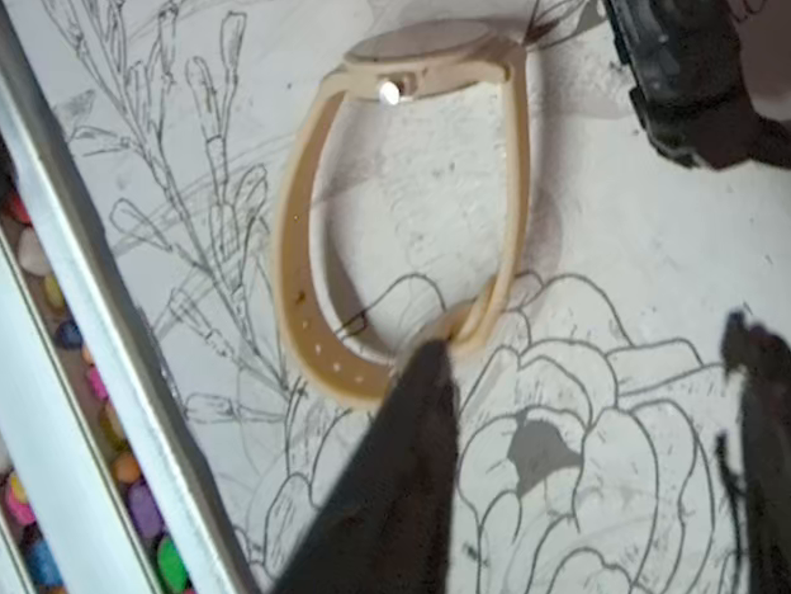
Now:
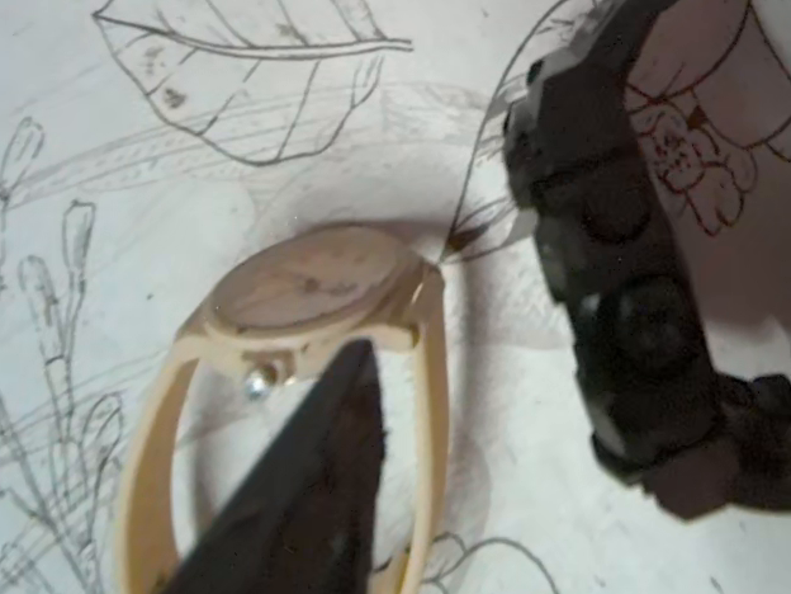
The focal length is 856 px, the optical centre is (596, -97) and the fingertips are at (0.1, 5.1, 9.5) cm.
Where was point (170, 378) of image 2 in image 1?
[311, 129]
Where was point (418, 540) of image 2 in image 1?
[503, 275]
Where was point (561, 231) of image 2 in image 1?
out of view
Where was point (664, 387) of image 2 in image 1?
[697, 44]
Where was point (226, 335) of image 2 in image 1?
[363, 65]
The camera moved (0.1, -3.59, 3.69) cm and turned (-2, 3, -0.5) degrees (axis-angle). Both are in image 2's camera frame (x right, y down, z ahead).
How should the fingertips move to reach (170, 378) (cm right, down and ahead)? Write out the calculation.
In image 1: (311, 129)
Lens distortion: small
With the camera's turn undone = (311, 129) rotated by (2, -3, 0.5) degrees = (261, 99)
Disparity in y = 99 - 378 = -279 px
Pixels from centre = 99 - (-97) = 196 px
Depth = (focal length · move down - pixels from centre · move ahead) / disparity = (856 · (-3.59) - 196 · 3.69) / (-279) = (-3073.04 - 723.24) / (-279) = -3796.28 / (-279) = 13.6 cm
Right of the camera ≈ -6.8 cm
Down from the camera ≈ 7.0 cm
From the fingertips = (right, down, depth) - fingertips = (-6.8, 7.0, 13.6) - (0.1, 5.1, 9.5) = (-6.9, 1.9, 4.1) cm
Would the fingertips close on that exact spot? no
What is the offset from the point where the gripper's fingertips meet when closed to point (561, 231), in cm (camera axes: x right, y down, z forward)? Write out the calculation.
In image 1: out of view, so can't triangulate
Depth by eye ≈ 10.8 cm
Right of the camera ≈ -0.4 cm
Down from the camera ≈ 3.8 cm
From the fingertips = (right, down, depth) - fingertips = (-0.4, 3.8, 10.8) - (0.1, 5.1, 9.5) = (-0.5, -1.3, 1.3) cm
Would the fingertips close on that exact spot? no
